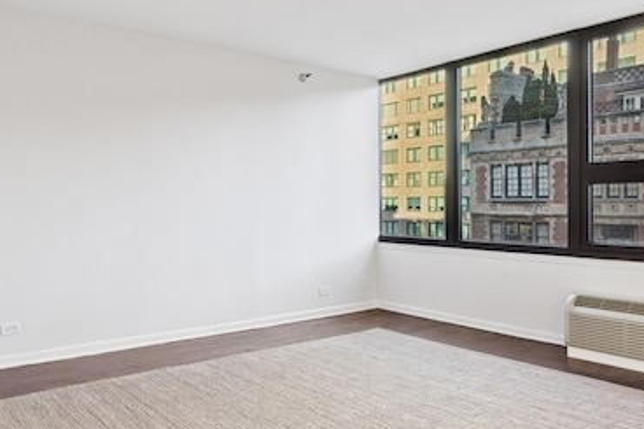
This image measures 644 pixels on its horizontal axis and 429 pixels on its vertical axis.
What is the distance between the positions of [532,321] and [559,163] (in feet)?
4.42

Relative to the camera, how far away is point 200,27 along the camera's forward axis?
4.44 meters

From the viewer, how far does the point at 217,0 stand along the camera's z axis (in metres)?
3.88

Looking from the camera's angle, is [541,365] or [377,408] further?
[541,365]

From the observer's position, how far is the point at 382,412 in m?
3.20

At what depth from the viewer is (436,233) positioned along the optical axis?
5.93 metres

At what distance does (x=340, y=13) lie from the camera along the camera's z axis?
13.8 feet

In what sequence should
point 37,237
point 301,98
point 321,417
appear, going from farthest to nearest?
point 301,98 → point 37,237 → point 321,417

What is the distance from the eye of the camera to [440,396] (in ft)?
11.4

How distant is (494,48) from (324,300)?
115 inches

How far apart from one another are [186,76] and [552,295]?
11.8 ft

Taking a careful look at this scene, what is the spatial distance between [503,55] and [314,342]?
10.1 ft

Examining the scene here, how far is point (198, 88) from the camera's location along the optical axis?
492 centimetres

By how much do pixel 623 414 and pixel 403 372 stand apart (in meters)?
1.29

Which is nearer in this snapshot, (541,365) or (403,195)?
(541,365)

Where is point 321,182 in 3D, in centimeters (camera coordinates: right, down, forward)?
(-2, -33, 589)

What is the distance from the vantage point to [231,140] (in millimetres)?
5161

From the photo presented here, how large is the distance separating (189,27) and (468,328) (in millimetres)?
3592

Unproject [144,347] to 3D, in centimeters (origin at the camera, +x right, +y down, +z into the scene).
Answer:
(-145, 108, 453)

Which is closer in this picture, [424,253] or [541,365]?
[541,365]

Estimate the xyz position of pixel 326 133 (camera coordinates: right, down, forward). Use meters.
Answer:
(0.03, -0.84, 5.93)

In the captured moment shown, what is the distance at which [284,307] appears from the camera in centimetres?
558

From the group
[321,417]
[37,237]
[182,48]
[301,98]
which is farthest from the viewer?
[301,98]
